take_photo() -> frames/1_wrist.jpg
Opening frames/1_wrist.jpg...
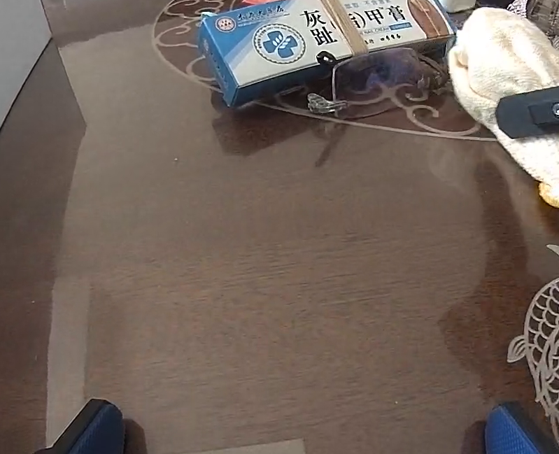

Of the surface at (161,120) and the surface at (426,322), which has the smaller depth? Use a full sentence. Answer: In this photo, of the surface at (161,120) and the surface at (426,322), the one closer to the camera is the surface at (426,322).
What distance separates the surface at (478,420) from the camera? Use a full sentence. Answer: The surface at (478,420) is at a depth of 10.4 centimeters.
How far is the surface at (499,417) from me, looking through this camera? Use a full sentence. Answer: The camera sees the surface at (499,417) at a depth of 9.4 centimeters.
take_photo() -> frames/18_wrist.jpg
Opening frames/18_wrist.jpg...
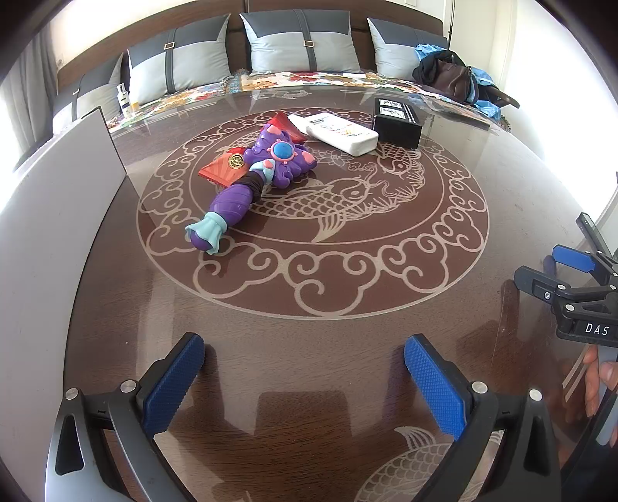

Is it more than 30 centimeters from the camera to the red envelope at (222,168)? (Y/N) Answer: N
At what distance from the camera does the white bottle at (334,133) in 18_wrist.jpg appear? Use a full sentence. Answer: Along the camera's viewing axis, the white bottle at (334,133) in 18_wrist.jpg is 21.4 centimeters out.
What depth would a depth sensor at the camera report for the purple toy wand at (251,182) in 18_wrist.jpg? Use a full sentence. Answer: From the lens, the purple toy wand at (251,182) in 18_wrist.jpg is about 15.2 centimeters away.
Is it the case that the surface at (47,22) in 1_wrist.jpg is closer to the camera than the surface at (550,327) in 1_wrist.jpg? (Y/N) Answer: N
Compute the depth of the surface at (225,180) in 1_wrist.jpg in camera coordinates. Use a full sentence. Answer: The surface at (225,180) in 1_wrist.jpg lies at roughly 17.0 centimeters from the camera.
